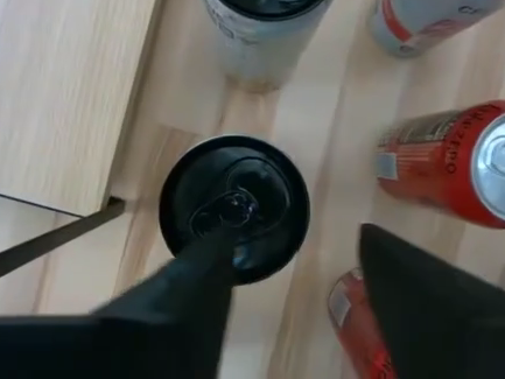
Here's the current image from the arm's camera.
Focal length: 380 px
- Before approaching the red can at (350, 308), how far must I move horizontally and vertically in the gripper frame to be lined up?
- Right by 46 mm, then down by 111 mm
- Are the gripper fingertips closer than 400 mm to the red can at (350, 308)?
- Yes
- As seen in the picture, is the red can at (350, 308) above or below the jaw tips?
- Below
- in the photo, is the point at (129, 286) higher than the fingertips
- No
